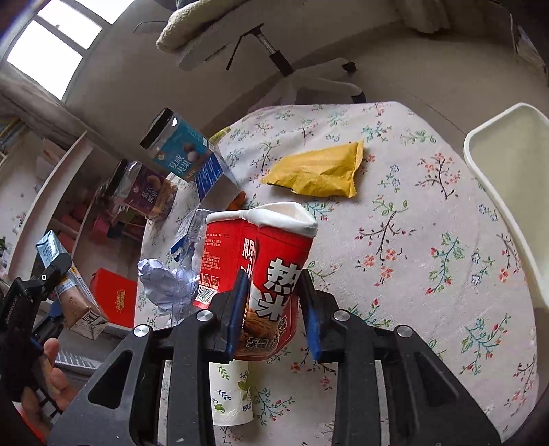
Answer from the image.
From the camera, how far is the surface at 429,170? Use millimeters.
Somewhere near 166 mm.

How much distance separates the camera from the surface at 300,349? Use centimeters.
16.8 cm from the camera.

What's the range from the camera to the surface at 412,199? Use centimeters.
That's 16.8 cm.

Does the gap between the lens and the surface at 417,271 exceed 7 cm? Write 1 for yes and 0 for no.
1

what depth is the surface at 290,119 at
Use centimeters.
Its depth is about 36.3 cm.

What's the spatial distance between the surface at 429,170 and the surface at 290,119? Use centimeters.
roughly 27.4 cm

